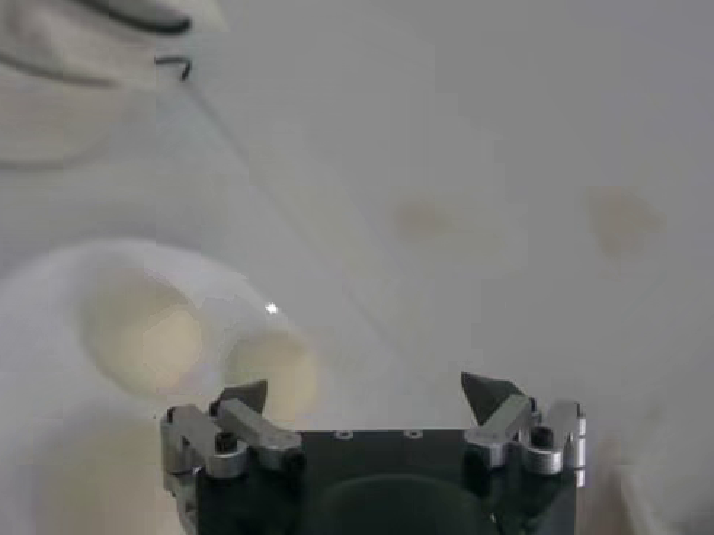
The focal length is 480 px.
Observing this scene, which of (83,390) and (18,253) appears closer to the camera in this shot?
(83,390)

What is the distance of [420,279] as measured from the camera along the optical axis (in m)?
0.65

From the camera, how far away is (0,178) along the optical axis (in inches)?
14.04

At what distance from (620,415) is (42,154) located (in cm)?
69.9

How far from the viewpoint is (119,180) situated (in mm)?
465

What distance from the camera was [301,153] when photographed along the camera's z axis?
659 millimetres

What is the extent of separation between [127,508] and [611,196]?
1.888 ft

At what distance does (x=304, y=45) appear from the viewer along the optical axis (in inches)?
24.83

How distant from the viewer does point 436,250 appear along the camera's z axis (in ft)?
2.10

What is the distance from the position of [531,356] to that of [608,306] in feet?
0.37

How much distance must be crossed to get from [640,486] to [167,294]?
61.5cm

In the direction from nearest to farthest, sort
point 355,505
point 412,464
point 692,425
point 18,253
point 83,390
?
1. point 355,505
2. point 412,464
3. point 83,390
4. point 18,253
5. point 692,425

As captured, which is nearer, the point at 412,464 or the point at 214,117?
the point at 412,464

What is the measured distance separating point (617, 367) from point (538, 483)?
1.791 ft

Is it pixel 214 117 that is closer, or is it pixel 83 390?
pixel 83 390

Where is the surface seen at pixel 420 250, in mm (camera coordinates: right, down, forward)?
(85, -22, 645)

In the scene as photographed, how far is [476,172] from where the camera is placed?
0.61m

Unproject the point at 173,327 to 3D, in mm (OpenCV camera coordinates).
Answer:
(-141, 46, 364)

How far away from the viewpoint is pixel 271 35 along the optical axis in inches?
25.15

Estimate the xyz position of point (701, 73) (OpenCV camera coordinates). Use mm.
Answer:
(374, -211, 528)

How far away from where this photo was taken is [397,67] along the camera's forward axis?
1.989 feet

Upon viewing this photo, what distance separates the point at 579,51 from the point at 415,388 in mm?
453

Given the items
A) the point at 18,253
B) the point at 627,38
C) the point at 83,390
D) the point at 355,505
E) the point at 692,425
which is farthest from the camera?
the point at 692,425
